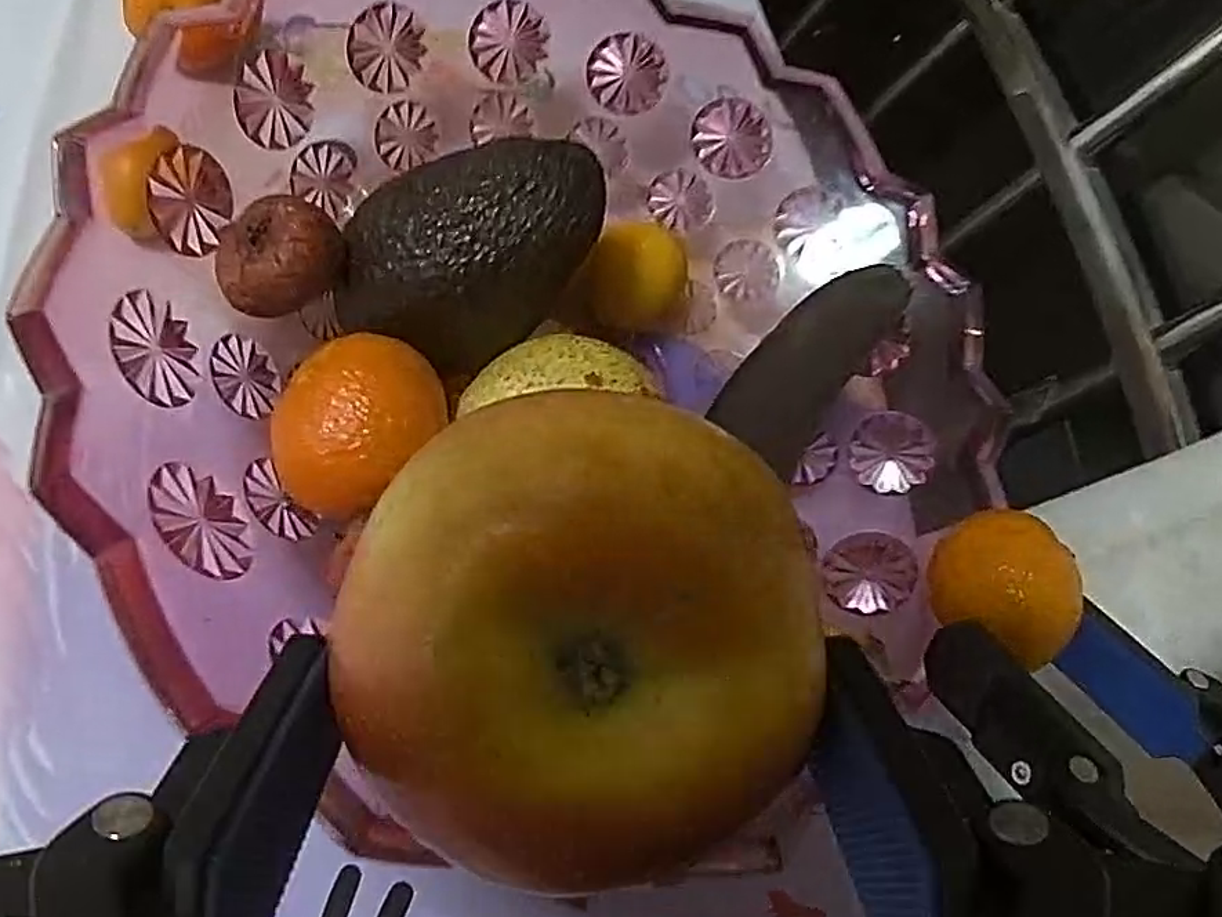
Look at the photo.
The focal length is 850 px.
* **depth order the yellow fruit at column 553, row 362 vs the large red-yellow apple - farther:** the yellow fruit
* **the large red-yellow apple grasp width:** 6.2 centimeters
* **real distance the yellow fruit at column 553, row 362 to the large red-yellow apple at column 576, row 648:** 11.5 centimeters
